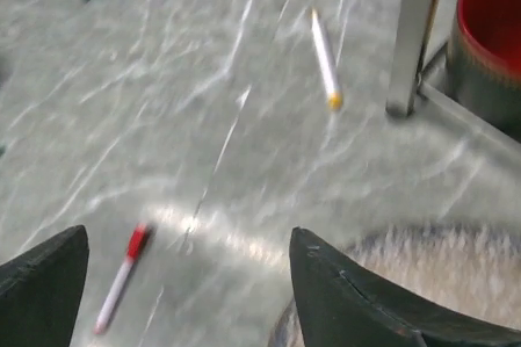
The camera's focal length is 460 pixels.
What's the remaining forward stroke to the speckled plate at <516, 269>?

8.2 centimeters

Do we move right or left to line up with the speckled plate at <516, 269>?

Right

